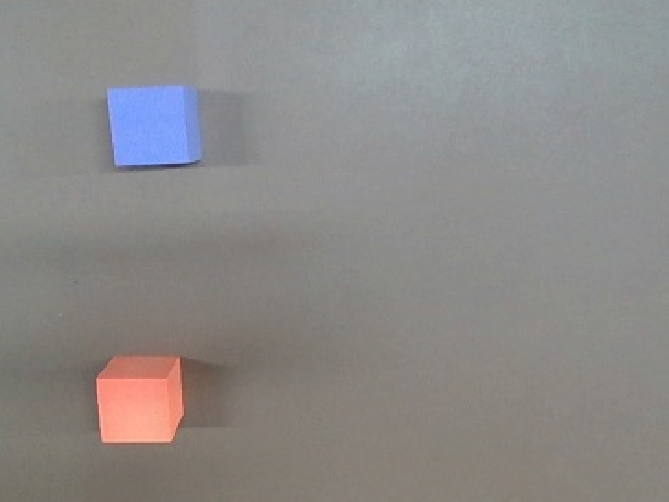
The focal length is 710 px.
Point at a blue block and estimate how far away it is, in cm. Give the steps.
Position in the image: (153, 120)
Endpoints: (113, 128), (200, 124)
Size in pixels = sqrt((200 - 113)^2 + (128 - 124)^2) = 87 px
Actual size: about 6.8 cm
Distance = focal length * actual size / size in pixels = 710 * 6.8 / 87 = 55.5 cm
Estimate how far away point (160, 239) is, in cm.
64.4
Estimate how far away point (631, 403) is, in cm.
67.7
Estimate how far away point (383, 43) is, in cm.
60.2
